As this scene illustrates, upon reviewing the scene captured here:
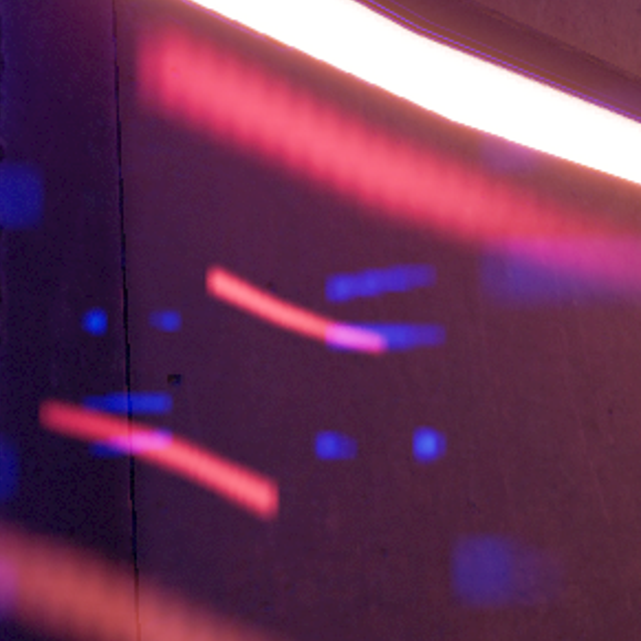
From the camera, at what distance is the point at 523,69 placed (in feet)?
19.8

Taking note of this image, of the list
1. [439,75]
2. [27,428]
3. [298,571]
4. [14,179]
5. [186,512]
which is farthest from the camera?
[439,75]

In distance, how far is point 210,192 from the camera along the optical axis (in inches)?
133

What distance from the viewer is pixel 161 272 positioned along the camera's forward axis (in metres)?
3.03

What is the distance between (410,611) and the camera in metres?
3.34

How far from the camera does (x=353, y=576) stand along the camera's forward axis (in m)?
3.18

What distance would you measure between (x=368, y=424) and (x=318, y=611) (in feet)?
3.19

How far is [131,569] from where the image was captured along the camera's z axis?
67.0 inches

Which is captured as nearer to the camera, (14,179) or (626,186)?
(14,179)

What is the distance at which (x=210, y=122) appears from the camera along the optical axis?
351cm

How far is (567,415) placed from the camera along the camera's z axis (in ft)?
15.5

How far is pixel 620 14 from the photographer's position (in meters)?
6.02

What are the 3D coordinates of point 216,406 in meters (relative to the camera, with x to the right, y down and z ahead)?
(-0.46, 0.38, 2.98)

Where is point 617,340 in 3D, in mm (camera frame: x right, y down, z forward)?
(2089, 171, 5357)

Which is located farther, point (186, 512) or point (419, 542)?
point (419, 542)

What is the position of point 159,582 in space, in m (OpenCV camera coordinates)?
(-0.61, 0.99, 2.54)

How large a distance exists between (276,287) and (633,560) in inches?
118

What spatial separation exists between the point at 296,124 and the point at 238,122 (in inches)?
15.7

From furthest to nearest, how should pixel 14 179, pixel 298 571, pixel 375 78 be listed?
pixel 375 78 > pixel 298 571 > pixel 14 179

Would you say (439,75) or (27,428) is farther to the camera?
(439,75)

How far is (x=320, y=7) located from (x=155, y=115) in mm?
2074

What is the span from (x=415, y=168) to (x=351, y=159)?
0.56 m

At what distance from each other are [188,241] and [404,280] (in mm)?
1444
